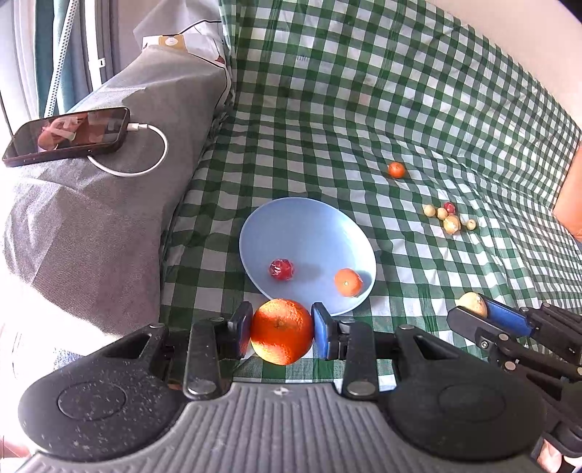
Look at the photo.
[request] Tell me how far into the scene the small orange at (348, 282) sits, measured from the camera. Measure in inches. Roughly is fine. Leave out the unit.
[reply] 13
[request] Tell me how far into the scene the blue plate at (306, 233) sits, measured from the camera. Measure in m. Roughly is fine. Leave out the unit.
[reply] 0.40
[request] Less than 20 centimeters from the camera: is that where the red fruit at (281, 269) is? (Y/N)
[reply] N
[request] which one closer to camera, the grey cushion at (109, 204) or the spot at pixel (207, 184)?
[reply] grey cushion at (109, 204)
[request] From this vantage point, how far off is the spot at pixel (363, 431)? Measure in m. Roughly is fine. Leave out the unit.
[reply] 0.04
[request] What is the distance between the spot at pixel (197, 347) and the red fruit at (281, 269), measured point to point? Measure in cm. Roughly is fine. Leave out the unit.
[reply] 25
